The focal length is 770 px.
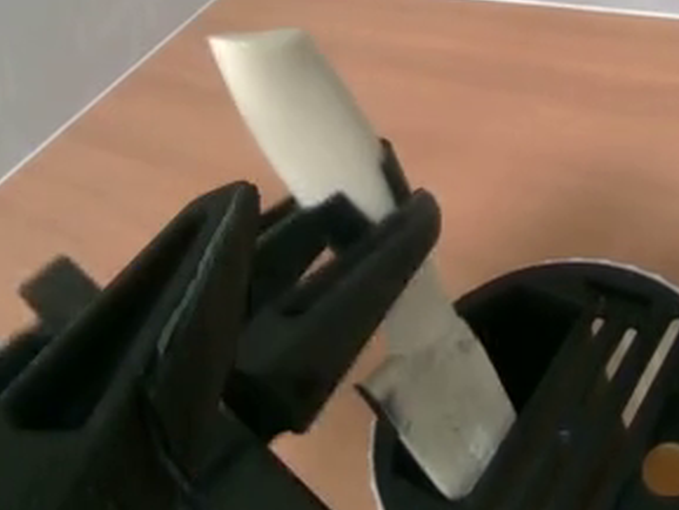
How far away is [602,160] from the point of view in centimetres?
66.8

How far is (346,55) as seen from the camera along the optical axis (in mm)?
941

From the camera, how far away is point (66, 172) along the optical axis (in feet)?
3.572

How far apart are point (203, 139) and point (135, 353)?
890mm

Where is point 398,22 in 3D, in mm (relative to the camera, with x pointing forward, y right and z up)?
(935, 73, 287)

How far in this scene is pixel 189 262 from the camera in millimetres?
106

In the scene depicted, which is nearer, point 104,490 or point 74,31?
point 104,490

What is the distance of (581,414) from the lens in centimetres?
28.6

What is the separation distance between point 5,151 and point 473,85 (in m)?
0.607

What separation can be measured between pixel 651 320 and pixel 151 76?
0.932 m

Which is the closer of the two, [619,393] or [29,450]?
[29,450]

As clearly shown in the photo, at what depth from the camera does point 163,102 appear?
3.439 feet

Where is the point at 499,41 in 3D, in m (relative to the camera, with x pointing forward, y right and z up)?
(0.818, 0.175, 0.236)

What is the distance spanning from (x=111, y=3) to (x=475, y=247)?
2.168 ft

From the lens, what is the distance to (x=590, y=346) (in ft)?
0.973

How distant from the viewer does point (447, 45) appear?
0.860m

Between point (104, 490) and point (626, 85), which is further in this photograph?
point (626, 85)

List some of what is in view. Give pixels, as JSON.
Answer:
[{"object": "cream-handled knife", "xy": [299, 118]}]
